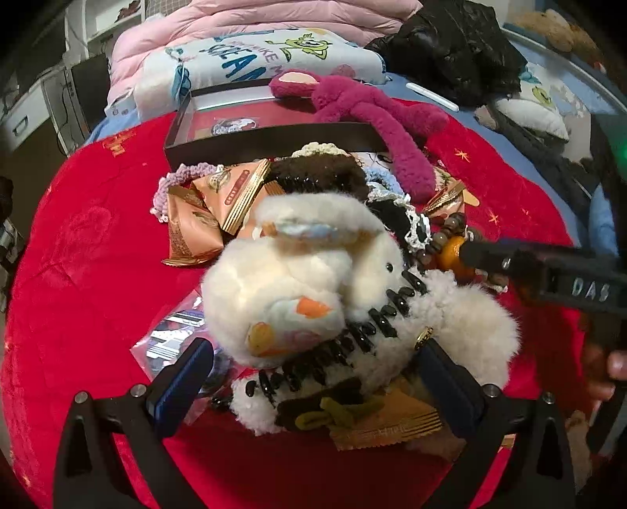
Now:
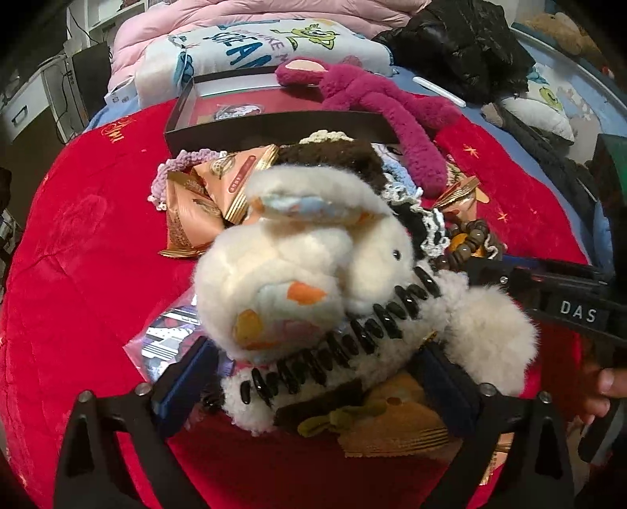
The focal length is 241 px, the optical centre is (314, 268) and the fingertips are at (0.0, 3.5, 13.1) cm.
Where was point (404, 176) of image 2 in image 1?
[393, 184]
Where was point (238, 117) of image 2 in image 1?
[235, 131]
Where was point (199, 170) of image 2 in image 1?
[197, 184]
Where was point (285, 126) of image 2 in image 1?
[279, 140]
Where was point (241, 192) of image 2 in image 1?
[236, 204]
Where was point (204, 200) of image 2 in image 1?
[203, 212]
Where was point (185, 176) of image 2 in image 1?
[185, 190]
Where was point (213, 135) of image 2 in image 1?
[211, 150]
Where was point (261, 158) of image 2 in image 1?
[254, 172]
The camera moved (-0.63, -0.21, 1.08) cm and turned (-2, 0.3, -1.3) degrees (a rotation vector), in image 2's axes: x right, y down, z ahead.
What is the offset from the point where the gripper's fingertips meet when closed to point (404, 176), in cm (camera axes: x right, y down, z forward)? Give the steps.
Same point in image 1: (393, 184)
Lens distortion: too large to triangulate
Depth ≈ 20.1 cm
Right of the camera ≈ 8.3 cm
Down from the camera ≈ -8.6 cm
From the fingertips = (right, down, depth) − fingertips = (8.3, -8.6, 20.1) − (0.0, 3.5, 13.1) = (8.3, -12.1, 7.0) cm
Would closing now pinch that exact spot? no
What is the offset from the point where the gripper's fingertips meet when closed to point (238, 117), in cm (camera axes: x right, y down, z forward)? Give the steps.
Same point in image 1: (235, 131)
Lens distortion: too large to triangulate
Depth ≈ 17.5 cm
Right of the camera ≈ -6.7 cm
Down from the camera ≈ -13.5 cm
From the fingertips = (right, down, depth) − fingertips = (-6.7, -13.5, 17.5) − (0.0, 3.5, 13.1) = (-6.7, -17.0, 4.4) cm
Would closing now pinch that exact spot? no
